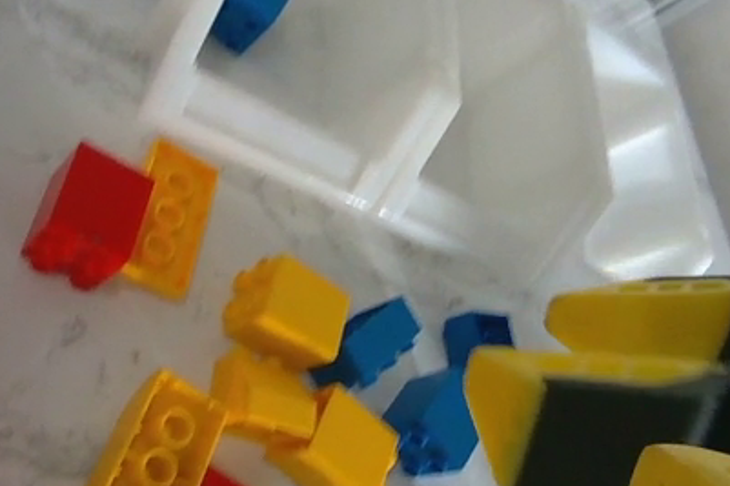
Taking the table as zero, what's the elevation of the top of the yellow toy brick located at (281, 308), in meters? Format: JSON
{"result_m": 0.032}
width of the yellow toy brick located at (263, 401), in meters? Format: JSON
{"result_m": 0.044}
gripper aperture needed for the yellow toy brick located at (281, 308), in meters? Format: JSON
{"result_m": 0.050}
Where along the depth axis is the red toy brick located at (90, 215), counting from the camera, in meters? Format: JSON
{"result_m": 0.251}
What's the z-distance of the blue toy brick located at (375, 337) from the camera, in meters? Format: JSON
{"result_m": 0.312}
